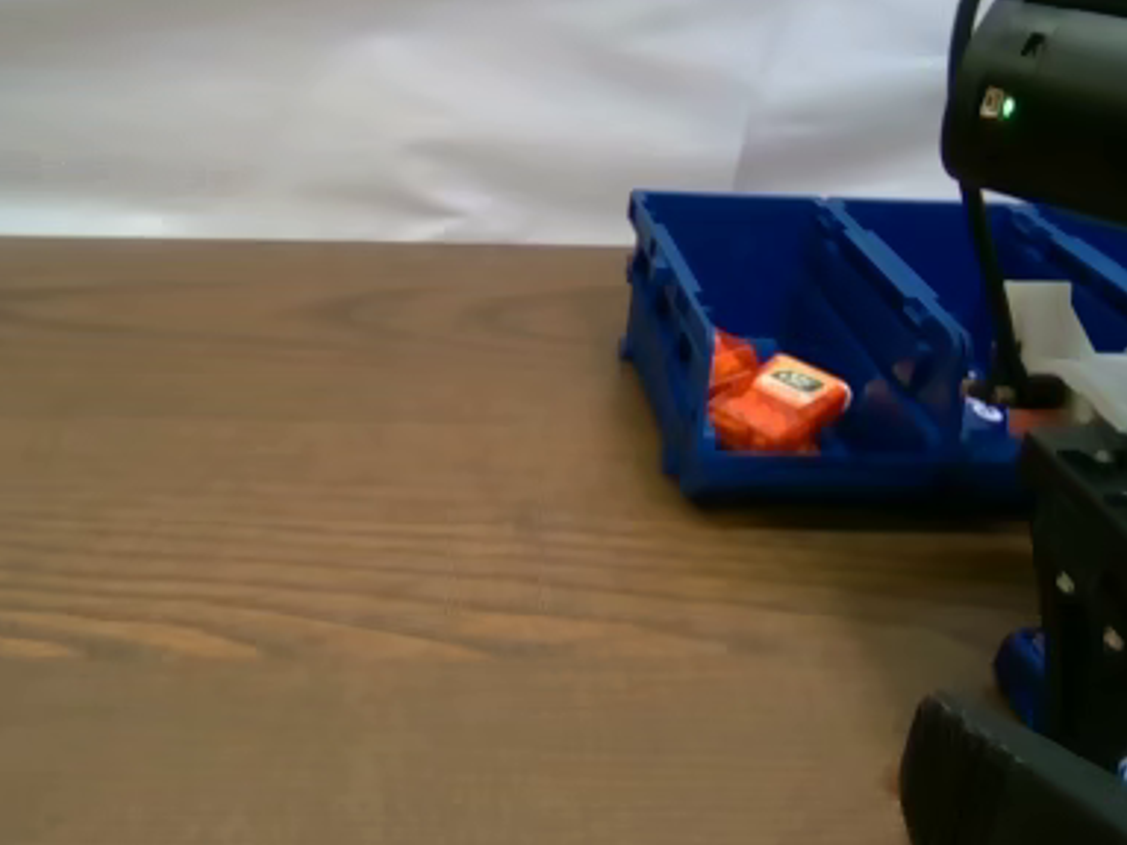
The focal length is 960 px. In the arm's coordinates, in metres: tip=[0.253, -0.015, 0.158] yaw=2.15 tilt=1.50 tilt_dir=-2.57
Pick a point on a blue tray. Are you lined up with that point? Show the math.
Blue tray: pixel (834, 278)
Spot straight below the gripper: below the image
Error right in the image ≈ 0.175 m
Error up in the image ≈ 0.357 m
Image right, in the arm's axes = (cos(yaw), sin(yaw)) = (cos(2.15), sin(2.15)) = (-0.547, 0.837)
Image up, in the arm's axes = (-sin(yaw), cos(yaw)) = (-0.837, -0.547)
Move = error right × image right + error up × image up = 0.175 × (-0.547, 0.837) + 0.357 × (-0.837, -0.547) = (-0.395, -0.049) m
Goal = tip + move = (0.253, -0.015) + (-0.395, -0.049) = (-0.142, -0.064) m
Distance to move = √((-0.395)² + (-0.049)²) = 0.398 m
Lined up (within 0.02 m)? 0.398 ≥ 0.02, so no
